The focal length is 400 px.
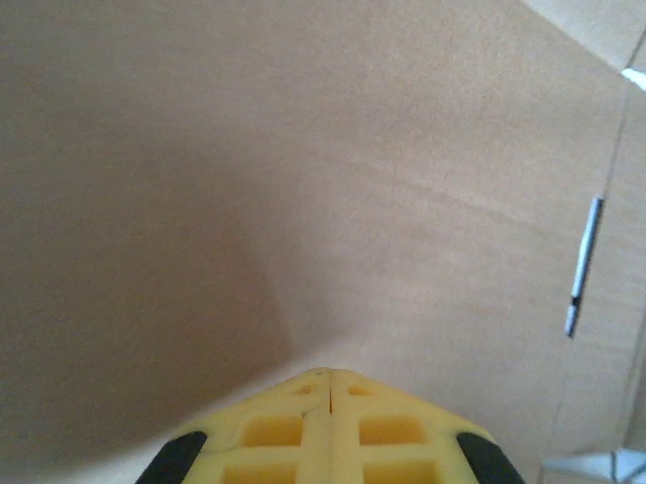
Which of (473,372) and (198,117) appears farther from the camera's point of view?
(473,372)

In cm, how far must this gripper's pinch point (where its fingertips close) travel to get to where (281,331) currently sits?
2.0

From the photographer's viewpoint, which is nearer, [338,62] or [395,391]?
[395,391]

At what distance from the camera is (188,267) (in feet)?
0.31

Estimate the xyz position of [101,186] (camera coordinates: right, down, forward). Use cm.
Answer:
(-4.7, -1.2, 8.5)

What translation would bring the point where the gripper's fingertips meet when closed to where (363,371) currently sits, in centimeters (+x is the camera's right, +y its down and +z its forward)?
(1.1, 0.4, 2.5)

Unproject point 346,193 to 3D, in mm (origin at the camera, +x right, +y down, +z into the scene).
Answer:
(7, -14, 111)

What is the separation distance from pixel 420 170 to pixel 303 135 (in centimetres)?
3.9

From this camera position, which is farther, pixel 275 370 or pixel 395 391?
pixel 275 370

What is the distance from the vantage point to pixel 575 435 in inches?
6.69

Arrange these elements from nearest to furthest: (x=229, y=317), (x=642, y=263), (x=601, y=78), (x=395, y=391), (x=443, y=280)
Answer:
1. (x=395, y=391)
2. (x=229, y=317)
3. (x=443, y=280)
4. (x=601, y=78)
5. (x=642, y=263)

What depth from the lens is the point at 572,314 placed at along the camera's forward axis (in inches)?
6.35

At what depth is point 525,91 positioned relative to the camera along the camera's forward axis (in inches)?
5.42

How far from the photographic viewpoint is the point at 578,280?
16.1 cm

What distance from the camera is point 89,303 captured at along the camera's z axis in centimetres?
8.6

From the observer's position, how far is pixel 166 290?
0.303 feet

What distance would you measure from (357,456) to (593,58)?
171 millimetres

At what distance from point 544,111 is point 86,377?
16.3cm

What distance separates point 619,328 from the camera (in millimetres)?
178

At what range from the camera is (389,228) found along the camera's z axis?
0.387 feet

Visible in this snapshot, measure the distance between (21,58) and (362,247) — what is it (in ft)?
0.29

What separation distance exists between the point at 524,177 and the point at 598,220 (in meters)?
0.05

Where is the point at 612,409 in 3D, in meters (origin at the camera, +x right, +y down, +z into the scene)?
(0.133, 0.076, 0.181)

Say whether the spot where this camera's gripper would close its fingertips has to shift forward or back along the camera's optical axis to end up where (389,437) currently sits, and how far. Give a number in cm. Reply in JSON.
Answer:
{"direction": "back", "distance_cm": 2.1}

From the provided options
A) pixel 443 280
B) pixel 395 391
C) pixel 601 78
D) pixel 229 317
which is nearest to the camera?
pixel 395 391

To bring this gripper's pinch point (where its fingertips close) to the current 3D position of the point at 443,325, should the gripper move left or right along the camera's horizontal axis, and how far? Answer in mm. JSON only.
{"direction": "right", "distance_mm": 39}
